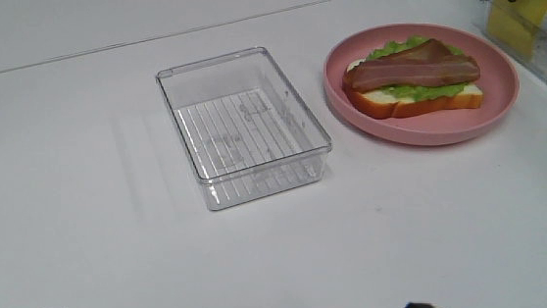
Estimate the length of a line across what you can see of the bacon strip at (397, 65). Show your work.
True span ≈ 13.4 cm
Edges: (352, 69), (473, 59)
Span in pixels = √((473 − 352)² + (69 − 59)²) = 121 px
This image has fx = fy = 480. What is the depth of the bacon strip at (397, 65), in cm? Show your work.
Depth = focal length × true span ÷ span in pixels = 480 × 13.4 ÷ 121 = 53.2 cm
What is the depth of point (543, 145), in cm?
50.4
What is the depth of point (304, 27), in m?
0.684
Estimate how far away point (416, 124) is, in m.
0.533
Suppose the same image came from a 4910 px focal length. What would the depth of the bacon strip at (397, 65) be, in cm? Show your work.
Depth = focal length × true span ÷ span in pixels = 4910 × 13.4 ÷ 121 = 543.8 cm
